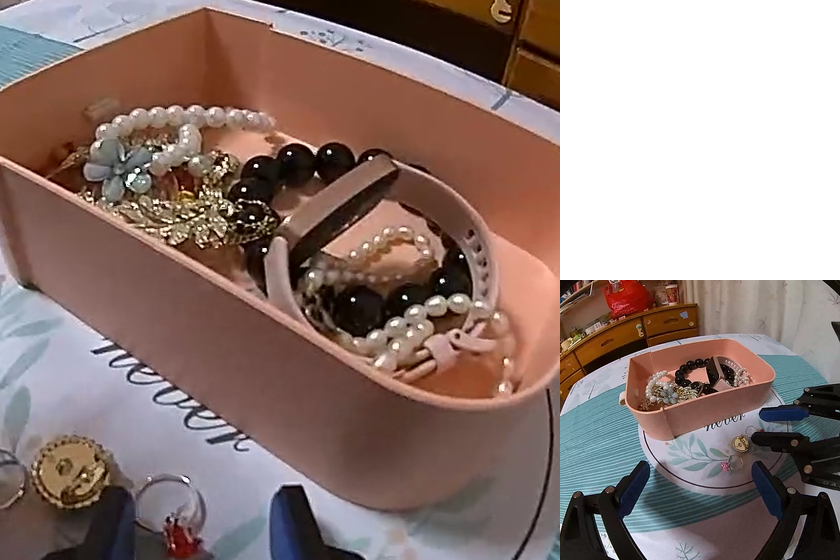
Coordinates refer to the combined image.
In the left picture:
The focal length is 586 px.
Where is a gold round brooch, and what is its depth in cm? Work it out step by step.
Location: (69, 472)
Endpoints: (43, 500), (99, 444)
Span in the image = √((99 − 43)² + (500 − 444)²) = 79 px
Real span ≈ 1.9 cm
Depth = focal length × real span / span in the image = 586 × 1.9 / 79 = 14.1 cm
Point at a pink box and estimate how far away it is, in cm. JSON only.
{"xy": [198, 315], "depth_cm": 12.3}
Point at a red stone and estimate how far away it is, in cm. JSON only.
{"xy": [181, 543], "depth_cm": 12.4}
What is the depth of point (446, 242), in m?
0.17
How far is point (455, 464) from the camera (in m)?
0.11
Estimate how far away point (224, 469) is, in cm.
13.8
